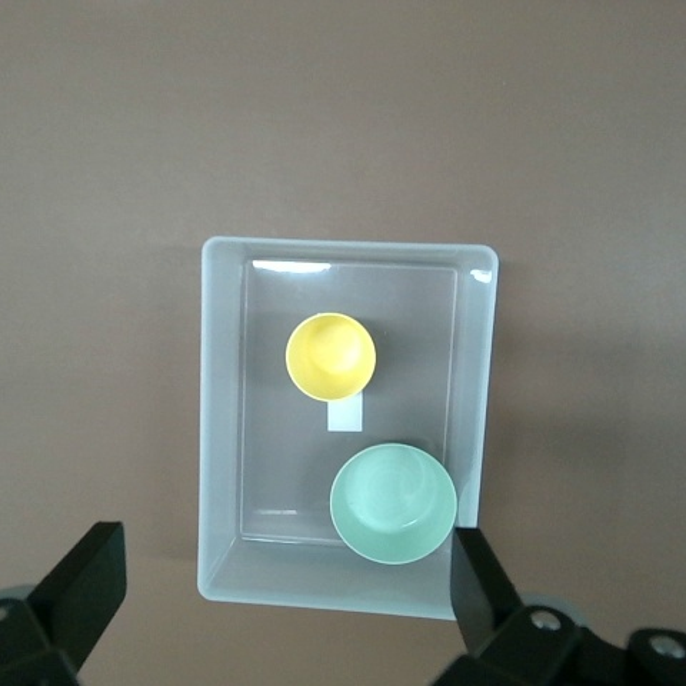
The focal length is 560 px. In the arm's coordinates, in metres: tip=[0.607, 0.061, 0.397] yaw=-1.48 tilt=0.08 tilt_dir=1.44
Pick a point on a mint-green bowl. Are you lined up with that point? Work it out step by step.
Mint-green bowl: pixel (392, 496)
Spot straight below the gripper: (342, 393)
Offset right in the picture ≈ 0.044 m
Offset up in the picture ≈ -0.120 m
Picture right, in the arm's axes = (cos(yaw), sin(yaw)) = (cos(-1.48), sin(-1.48)) = (0.091, -0.996)
Picture up, in the arm's axes = (-sin(yaw), cos(yaw)) = (0.996, 0.091)
Move = offset right * picture right + offset up * picture up = 0.044 * (0.091, -0.996) + (-0.120) * (0.996, 0.091) = (-0.116, -0.055) m
Target = tip + move = (0.607, 0.061) + (-0.116, -0.055) = (0.491, 0.006) m
Distance to move = sqrt((-0.116)^2 + (-0.055)^2) = 0.128 m
Lined up (within 0.02 m)? 0.128 >= 0.02, so no
